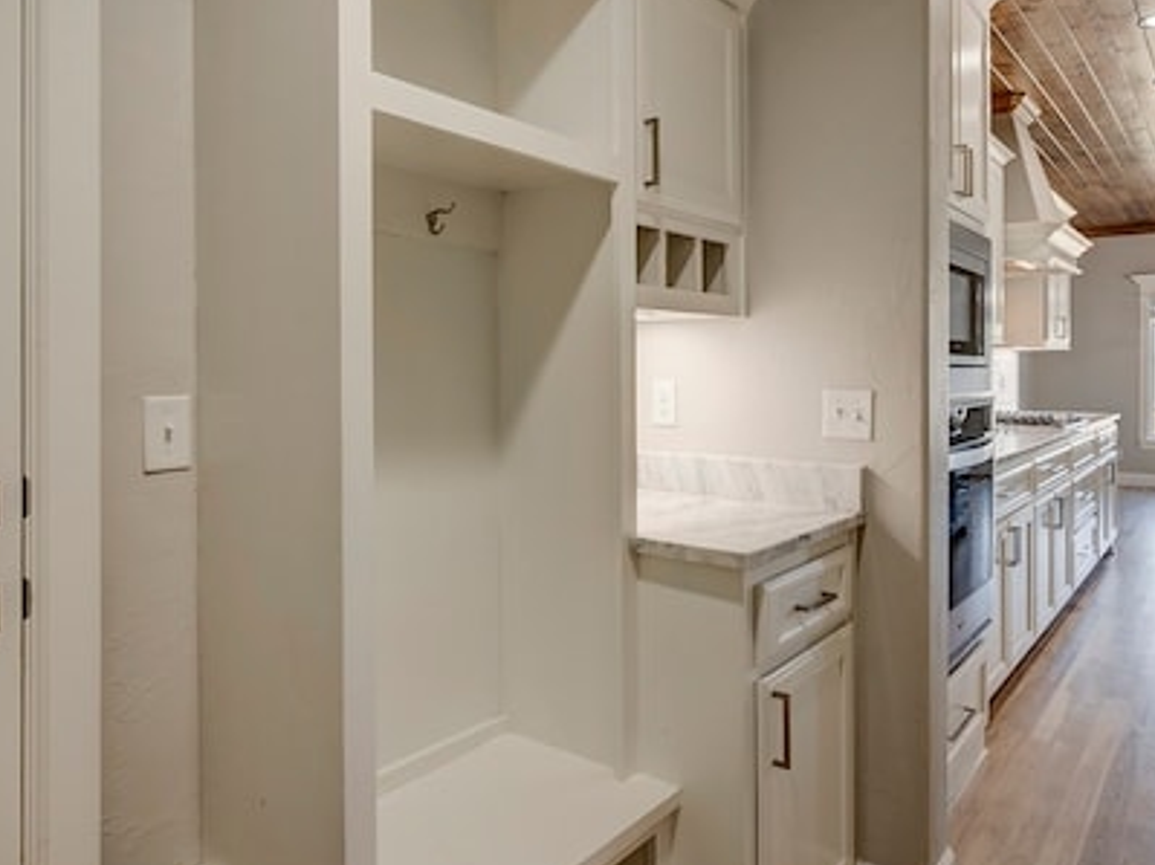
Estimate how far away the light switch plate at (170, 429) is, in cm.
132.7
